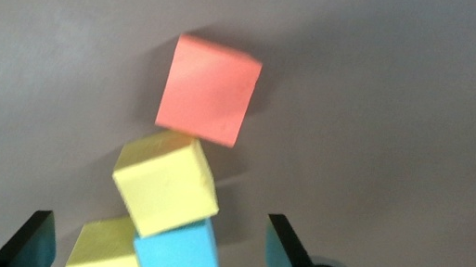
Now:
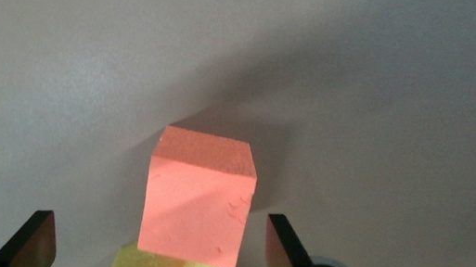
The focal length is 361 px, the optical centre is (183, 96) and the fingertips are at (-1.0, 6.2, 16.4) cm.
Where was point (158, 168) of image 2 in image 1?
[182, 50]
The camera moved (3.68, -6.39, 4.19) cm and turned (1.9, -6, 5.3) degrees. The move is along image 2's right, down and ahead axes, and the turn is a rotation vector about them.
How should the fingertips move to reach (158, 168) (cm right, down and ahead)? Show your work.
Same point in image 1: (182, 50)
Lens distortion: small
Corrected for the turn = (182, 50) rotated by (-1.9, 6, -5.3) degrees = (216, 60)
Disparity in y = 60 - 168 = -108 px
Pixels from centre = 60 - 96 = -36 px
Depth = (focal length * move down - pixels from centre * move ahead) / disparity = (361 * (-6.39) - (-36) * 4.19) / (-108) = (-2306.79 - (-150.84)) / (-108) = -2155.95 / (-108) = 20.0 cm
Right of the camera = (x - centre x) * depth / focal length = (158 - 183) * 20.0 / 361 = -1.4 cm
Down from the camera = (y - centre y) * depth / focal length = (168 - 96) * 20.0 / 361 = 4.0 cm
From the fingertips = (right, down, depth) - fingertips = (-1.4, 4.0, 20.0) - (-1.0, 6.2, 16.4) = (-0.4, -2.2, 3.6) cm
Between the fingers? no
